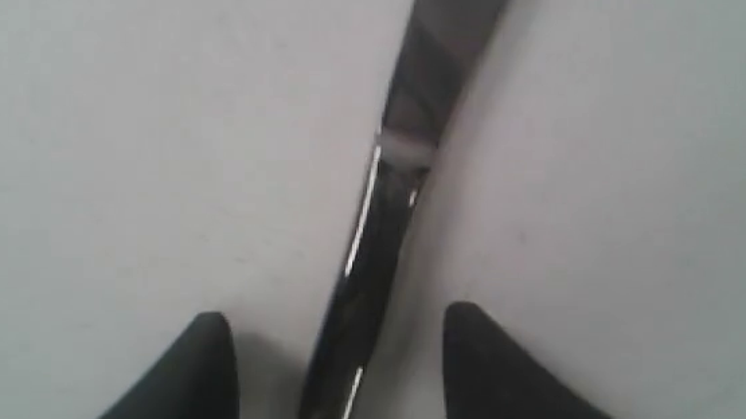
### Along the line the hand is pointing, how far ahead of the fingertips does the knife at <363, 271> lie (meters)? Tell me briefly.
Roughly 0.013 m ahead of the tips.

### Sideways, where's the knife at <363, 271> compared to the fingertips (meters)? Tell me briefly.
0.007 m right, more or less.

